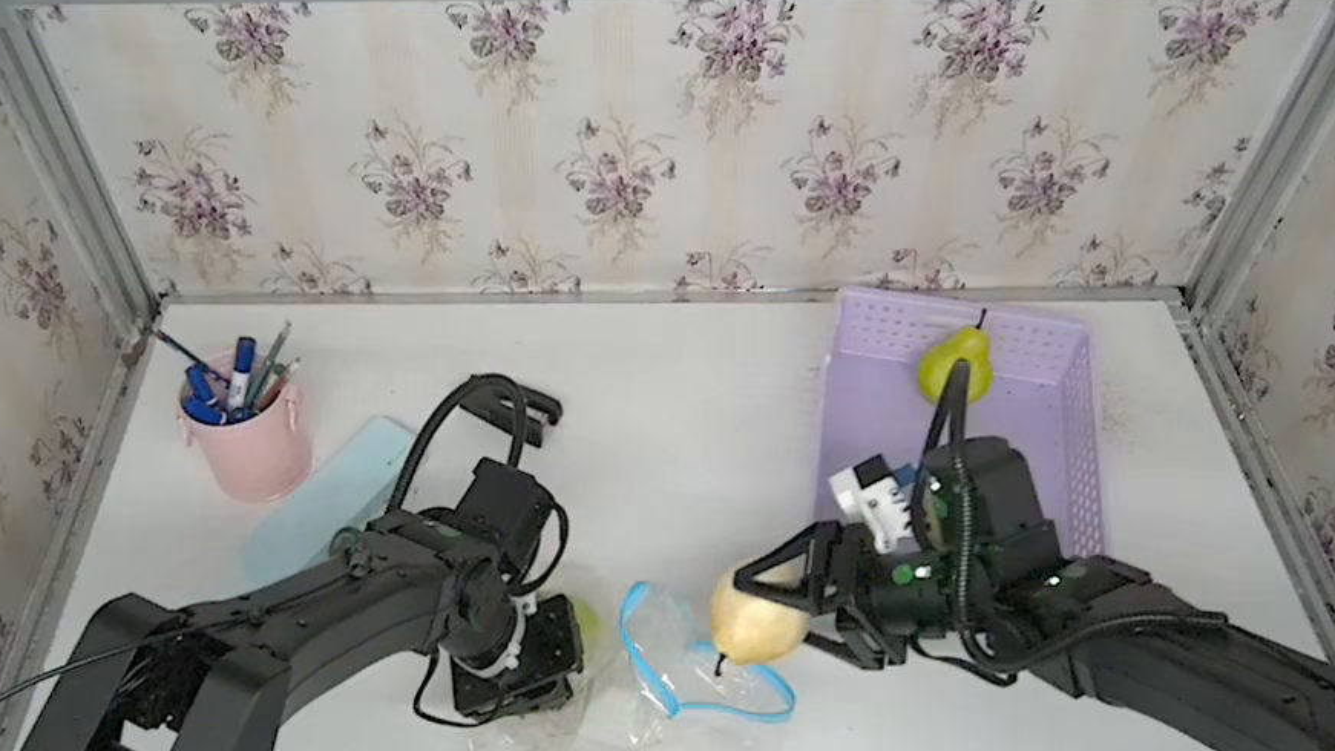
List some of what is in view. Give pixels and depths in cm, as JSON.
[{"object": "blue pen", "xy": [246, 348], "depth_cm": 101.7}, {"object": "pink pen cup", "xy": [261, 454], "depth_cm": 102.8}]
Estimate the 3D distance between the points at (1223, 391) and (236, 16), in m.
1.066
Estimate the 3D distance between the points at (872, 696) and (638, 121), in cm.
60.1
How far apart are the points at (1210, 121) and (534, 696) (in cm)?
85.2
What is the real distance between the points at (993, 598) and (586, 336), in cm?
61.7
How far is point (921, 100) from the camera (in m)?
1.103
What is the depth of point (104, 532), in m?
1.054
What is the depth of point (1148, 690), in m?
0.595
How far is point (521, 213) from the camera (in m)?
1.189
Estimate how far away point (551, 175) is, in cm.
115.6
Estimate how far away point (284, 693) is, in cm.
48.6
